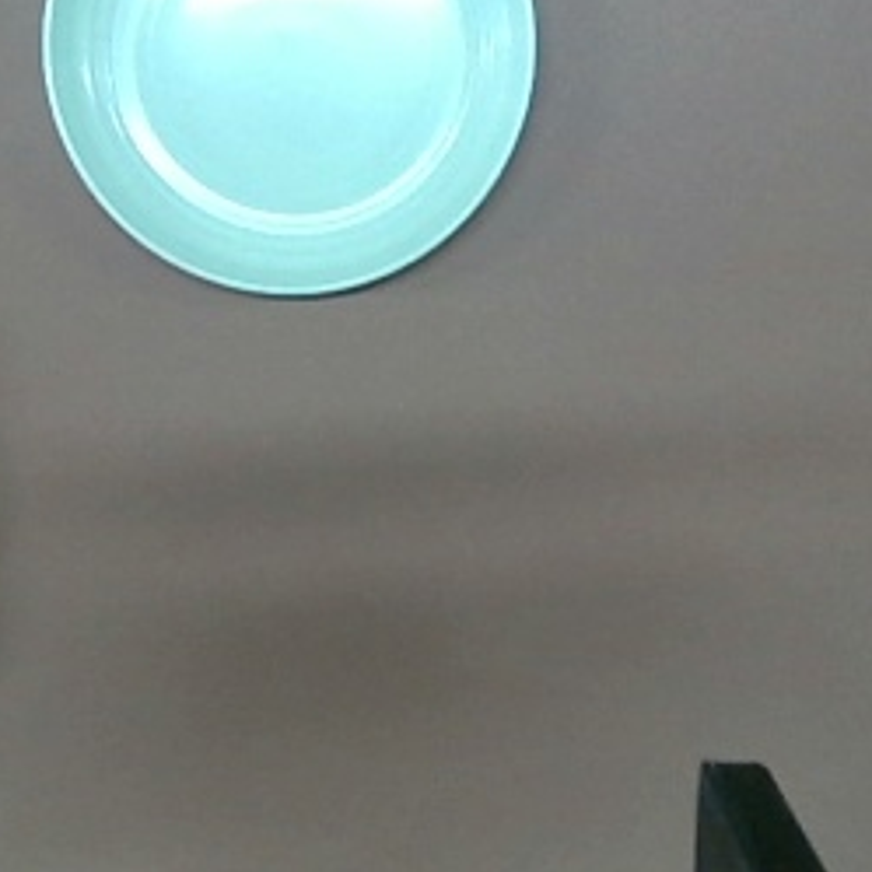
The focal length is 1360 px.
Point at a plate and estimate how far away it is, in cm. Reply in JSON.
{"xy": [292, 33], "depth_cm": 56.2}
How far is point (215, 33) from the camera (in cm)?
56.3
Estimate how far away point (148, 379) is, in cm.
58.1
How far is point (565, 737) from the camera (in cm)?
59.0
